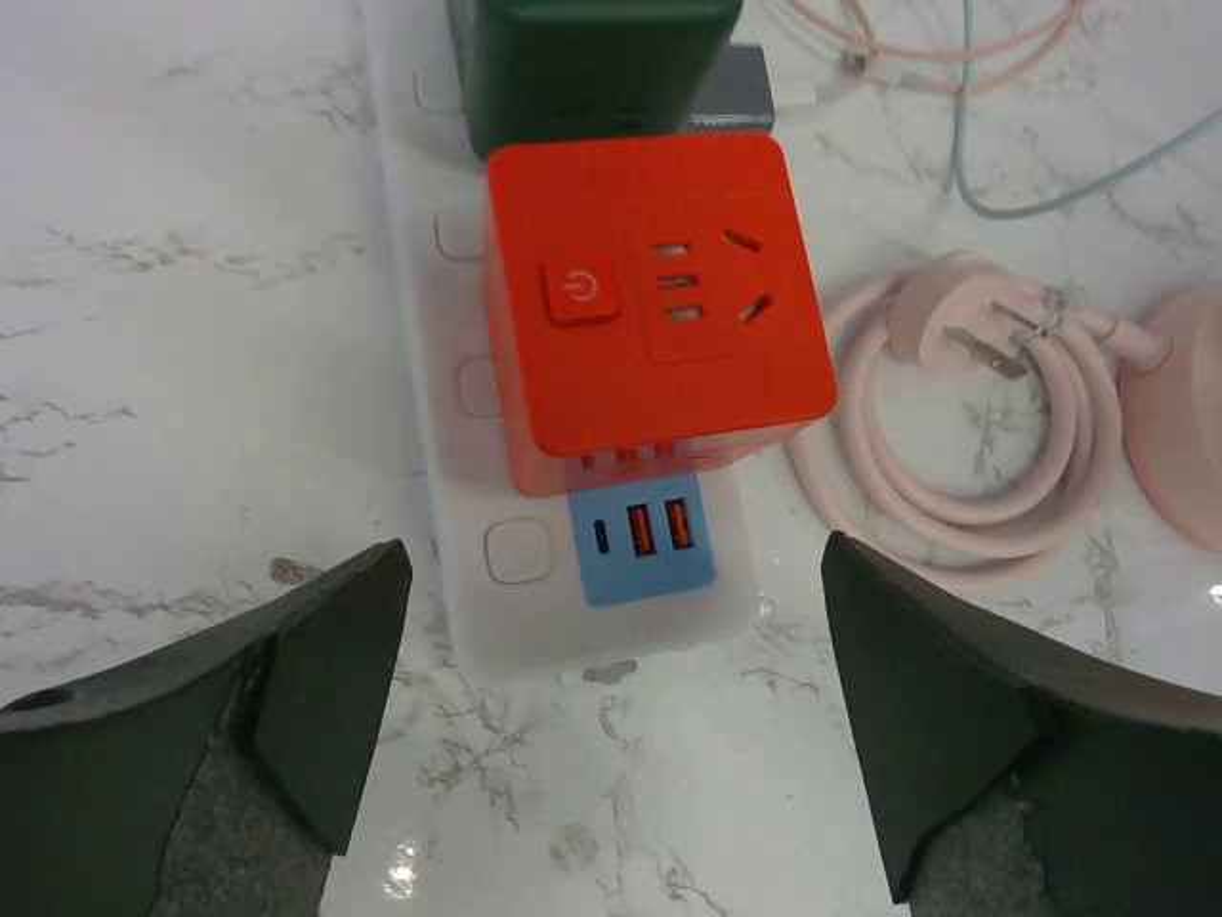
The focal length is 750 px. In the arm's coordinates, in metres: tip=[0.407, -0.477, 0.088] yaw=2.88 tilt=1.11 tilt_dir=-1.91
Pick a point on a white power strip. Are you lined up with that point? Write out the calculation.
White power strip: at (524, 619)
Going straight down, the gripper lands at: (592, 570)
Error right in the picture ≈ -0.016 m
Error up in the picture ≈ -0.013 m
Picture right, in the arm's axes = (cos(yaw), sin(yaw)) = (cos(2.88), sin(2.88)) = (-0.966, 0.259)
Picture up, in the arm's axes = (-sin(yaw), cos(yaw)) = (-0.259, -0.966)
Move = error right * picture right + error up * picture up = -0.016 * (-0.966, 0.259) + (-0.013) * (-0.259, -0.966) = (0.019, 0.008) m
Goal = tip + move = (0.407, -0.477) + (0.019, 0.008) = (0.426, -0.469) m
Length of the move = sqrt(0.019^2 + 0.008^2) = 0.021 m
Lined up (within 0.02 m)? 0.021 >= 0.02, so no
